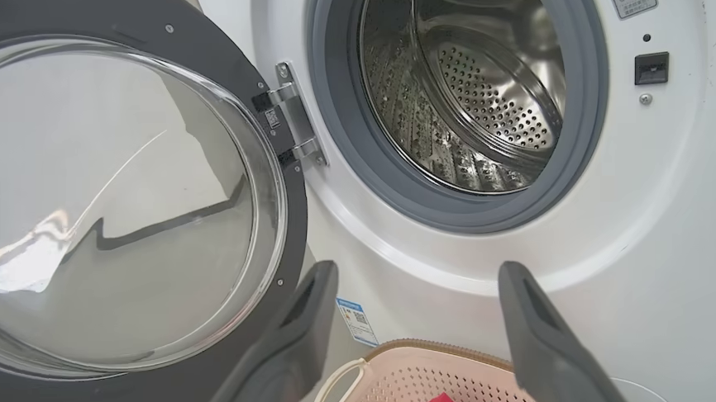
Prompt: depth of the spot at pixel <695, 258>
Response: 27.7 centimeters

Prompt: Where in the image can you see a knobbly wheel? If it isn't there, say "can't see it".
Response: can't see it

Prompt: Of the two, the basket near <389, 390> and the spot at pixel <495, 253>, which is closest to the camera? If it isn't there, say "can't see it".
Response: The spot at pixel <495, 253>

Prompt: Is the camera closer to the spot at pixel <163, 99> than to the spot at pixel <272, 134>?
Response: Yes

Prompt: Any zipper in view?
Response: No

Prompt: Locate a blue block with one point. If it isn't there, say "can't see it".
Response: can't see it

